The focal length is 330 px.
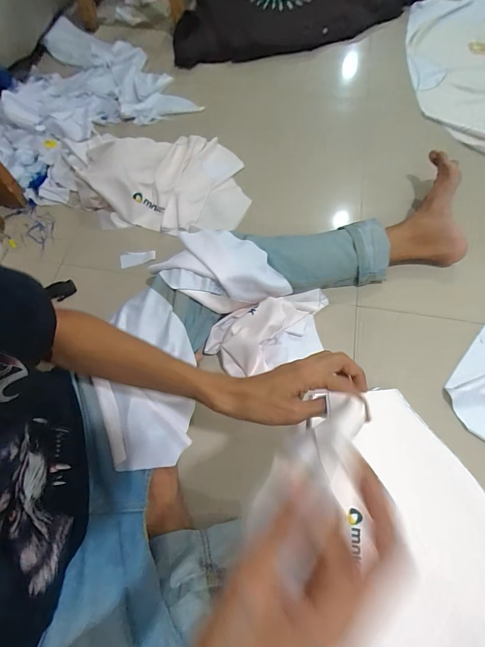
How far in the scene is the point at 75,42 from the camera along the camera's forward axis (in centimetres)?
91.9

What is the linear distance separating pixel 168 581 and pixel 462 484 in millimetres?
433

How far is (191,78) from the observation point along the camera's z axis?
3.025 feet

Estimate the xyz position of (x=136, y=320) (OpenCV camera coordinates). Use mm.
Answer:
(-167, -5, 524)

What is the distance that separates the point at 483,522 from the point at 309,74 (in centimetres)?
107.8

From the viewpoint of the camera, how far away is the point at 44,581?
1.030 ft

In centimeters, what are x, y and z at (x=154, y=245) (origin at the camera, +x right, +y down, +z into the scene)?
(-18.3, -16.2, 68.8)

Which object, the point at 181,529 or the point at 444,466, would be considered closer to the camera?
the point at 181,529

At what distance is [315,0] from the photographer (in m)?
1.000

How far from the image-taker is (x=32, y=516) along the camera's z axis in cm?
32.5

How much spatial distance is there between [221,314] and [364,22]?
1035mm

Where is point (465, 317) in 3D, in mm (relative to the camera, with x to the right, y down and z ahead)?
(405, -11, 603)

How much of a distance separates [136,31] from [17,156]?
2.019 ft

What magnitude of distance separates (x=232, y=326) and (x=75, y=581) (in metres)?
0.388

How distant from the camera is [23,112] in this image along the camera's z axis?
0.774 meters

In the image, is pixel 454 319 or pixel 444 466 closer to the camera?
pixel 444 466

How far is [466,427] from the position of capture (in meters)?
0.532

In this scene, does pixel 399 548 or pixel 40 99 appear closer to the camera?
pixel 399 548

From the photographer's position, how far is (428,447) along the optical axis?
51.6cm

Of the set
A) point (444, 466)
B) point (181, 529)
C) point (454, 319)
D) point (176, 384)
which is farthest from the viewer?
point (454, 319)

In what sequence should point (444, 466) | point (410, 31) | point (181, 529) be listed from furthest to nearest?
point (410, 31) → point (444, 466) → point (181, 529)

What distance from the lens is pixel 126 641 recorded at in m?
0.357

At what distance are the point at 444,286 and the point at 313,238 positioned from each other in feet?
0.874
